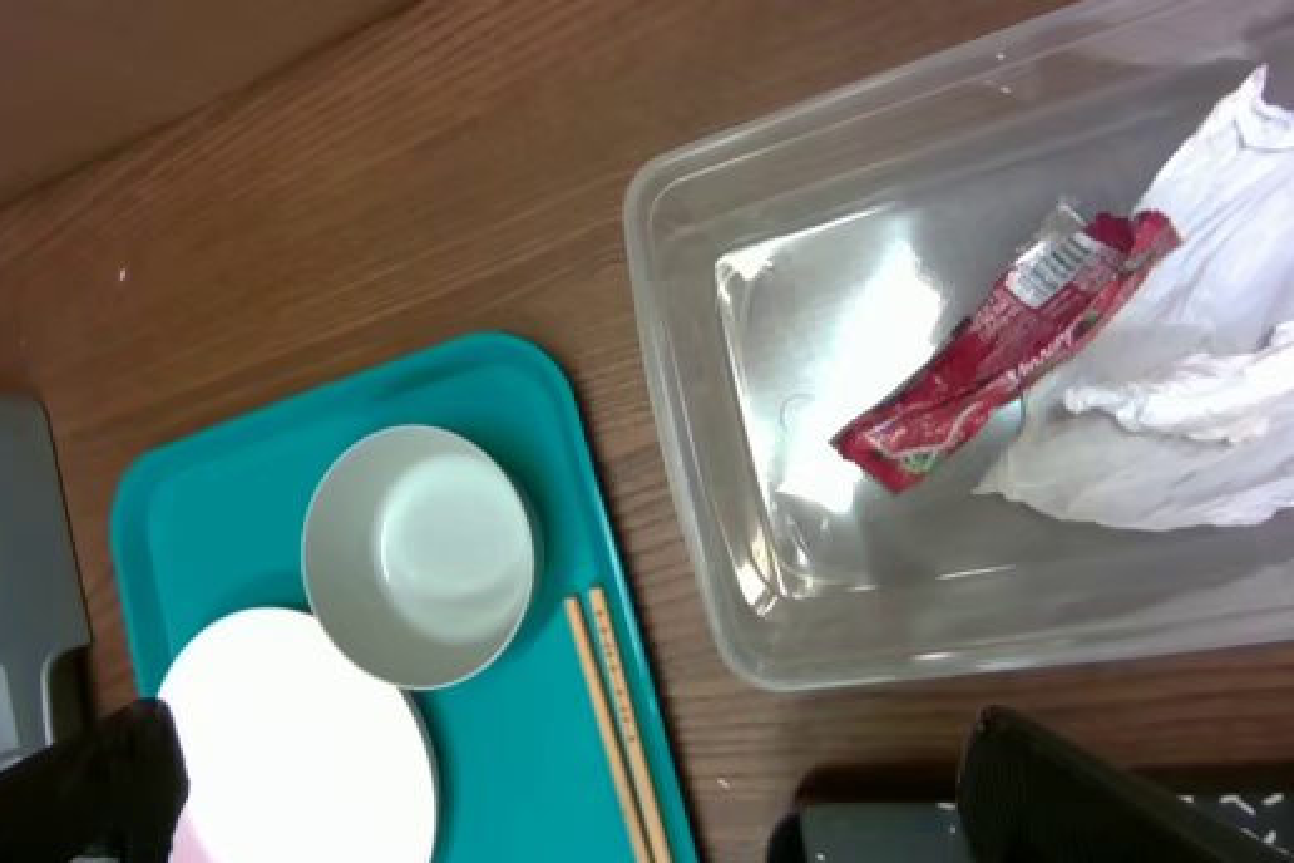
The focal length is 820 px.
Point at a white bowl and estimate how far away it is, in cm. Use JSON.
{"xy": [415, 538], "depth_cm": 41.8}
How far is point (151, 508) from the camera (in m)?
0.486
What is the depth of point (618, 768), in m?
0.381
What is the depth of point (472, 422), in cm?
41.4
